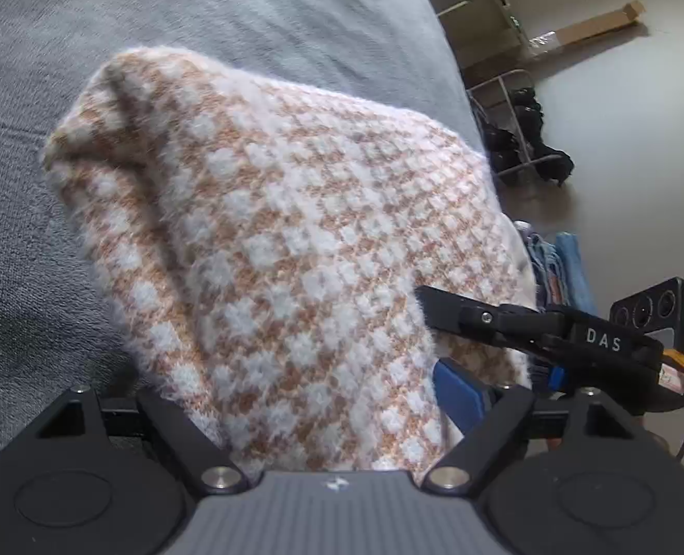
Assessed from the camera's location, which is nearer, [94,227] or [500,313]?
[94,227]

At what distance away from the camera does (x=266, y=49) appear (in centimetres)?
24.3

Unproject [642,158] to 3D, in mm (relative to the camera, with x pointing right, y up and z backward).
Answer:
(1283, 501, -1205)

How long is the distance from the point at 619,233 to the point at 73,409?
1.749 metres

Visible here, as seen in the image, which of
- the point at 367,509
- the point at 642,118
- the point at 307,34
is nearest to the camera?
the point at 367,509

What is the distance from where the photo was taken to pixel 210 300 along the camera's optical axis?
0.106 meters

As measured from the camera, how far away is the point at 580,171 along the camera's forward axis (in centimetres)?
138.5

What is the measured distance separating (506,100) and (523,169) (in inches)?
12.95

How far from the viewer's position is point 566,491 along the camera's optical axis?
5.2 cm

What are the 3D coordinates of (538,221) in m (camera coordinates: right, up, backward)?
(0.857, 0.242, -1.516)

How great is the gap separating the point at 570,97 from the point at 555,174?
1.456 ft

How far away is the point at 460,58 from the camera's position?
1534mm

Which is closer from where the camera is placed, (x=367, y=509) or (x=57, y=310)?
(x=367, y=509)

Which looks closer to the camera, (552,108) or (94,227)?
(94,227)

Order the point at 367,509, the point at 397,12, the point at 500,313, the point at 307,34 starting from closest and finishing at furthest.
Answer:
the point at 367,509 → the point at 500,313 → the point at 307,34 → the point at 397,12

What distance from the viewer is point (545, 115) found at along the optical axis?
1.448m

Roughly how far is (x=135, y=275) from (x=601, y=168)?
5.774ft

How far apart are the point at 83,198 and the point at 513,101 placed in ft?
5.219

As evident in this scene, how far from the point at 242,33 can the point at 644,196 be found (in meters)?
1.674

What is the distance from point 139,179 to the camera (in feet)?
0.357

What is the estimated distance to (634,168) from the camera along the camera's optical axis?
1.233 metres

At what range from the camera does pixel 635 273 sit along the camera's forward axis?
1262 millimetres

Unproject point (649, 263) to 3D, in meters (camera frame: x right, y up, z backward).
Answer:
(1.278, 0.057, -1.220)
